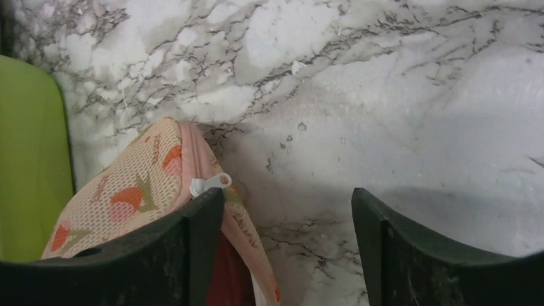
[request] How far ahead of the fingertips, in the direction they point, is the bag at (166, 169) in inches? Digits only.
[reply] 0.8
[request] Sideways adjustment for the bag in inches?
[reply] left 2.6
